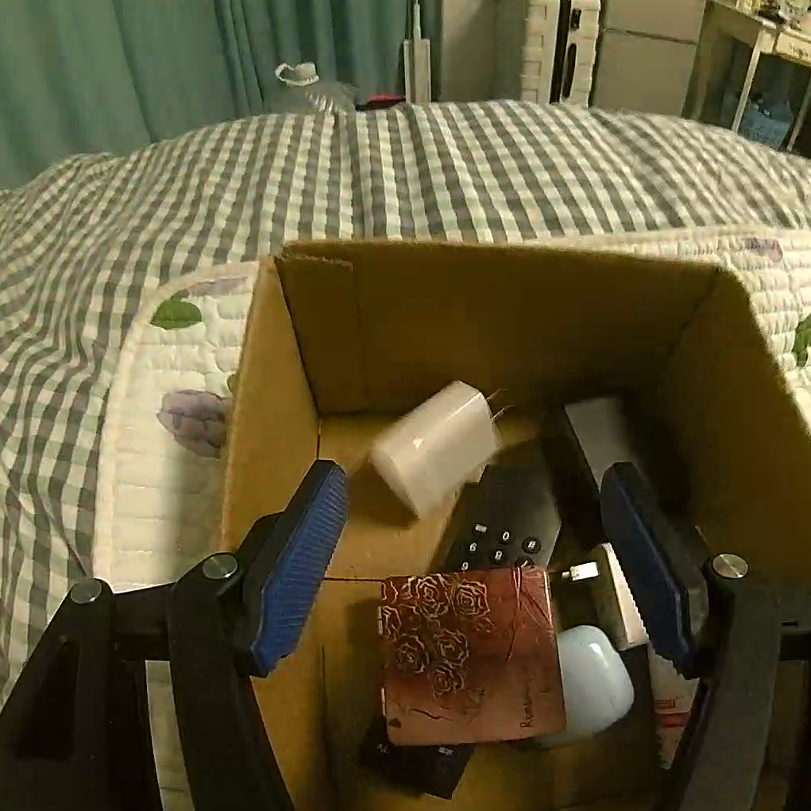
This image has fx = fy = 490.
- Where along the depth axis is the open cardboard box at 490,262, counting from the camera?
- 17.7 centimetres
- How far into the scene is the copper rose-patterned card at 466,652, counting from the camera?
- 15.6 centimetres
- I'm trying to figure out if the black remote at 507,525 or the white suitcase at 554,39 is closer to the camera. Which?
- the black remote
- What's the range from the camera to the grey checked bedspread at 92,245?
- 27.7 centimetres
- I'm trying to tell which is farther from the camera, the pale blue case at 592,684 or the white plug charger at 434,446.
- the white plug charger
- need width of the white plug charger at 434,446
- 5.8 centimetres
